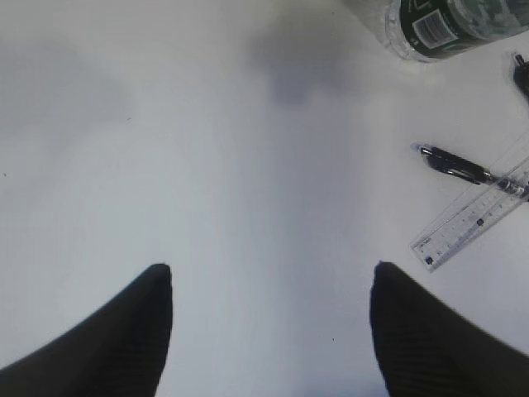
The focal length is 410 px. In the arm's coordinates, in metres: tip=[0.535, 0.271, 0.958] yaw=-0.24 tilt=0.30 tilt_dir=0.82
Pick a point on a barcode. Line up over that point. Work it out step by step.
Barcode: pixel (432, 31)
Where the gripper would land: (231, 201)
Gap right in the image ≈ 0.119 m
Gap up in the image ≈ 0.112 m
Image right, in the arm's axes = (cos(yaw), sin(yaw)) = (cos(-0.24), sin(-0.24)) = (0.971, -0.238)
Image up, in the arm's axes = (-sin(yaw), cos(yaw)) = (0.238, 0.971)
Move = gap right × image right + gap up × image up = 0.119 × (0.971, -0.238) + 0.112 × (0.238, 0.971) = (0.142, 0.080) m
New position = tip + move = (0.535, 0.271) + (0.142, 0.080) = (0.677, 0.351) m
Distance to move = √(0.142² + 0.080²) = 0.163 m
Lined up to begin with (within 0.02 m)? 0.163 ≥ 0.02, so no
